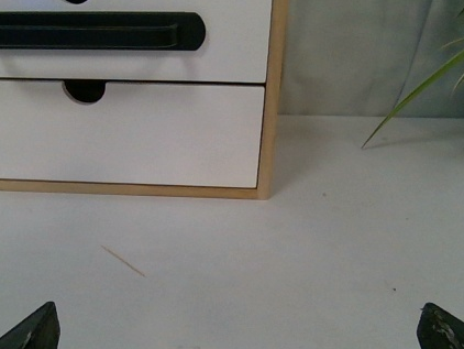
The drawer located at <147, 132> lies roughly 32.4 centimetres from the fingertips.
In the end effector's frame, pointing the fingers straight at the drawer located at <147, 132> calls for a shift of 5.2 centimetres left and 6.8 centimetres down.
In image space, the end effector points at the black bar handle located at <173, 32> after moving up.
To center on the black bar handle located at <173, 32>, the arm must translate left.
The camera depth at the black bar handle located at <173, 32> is 33.5 centimetres.
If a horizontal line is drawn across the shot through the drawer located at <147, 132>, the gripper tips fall below it.
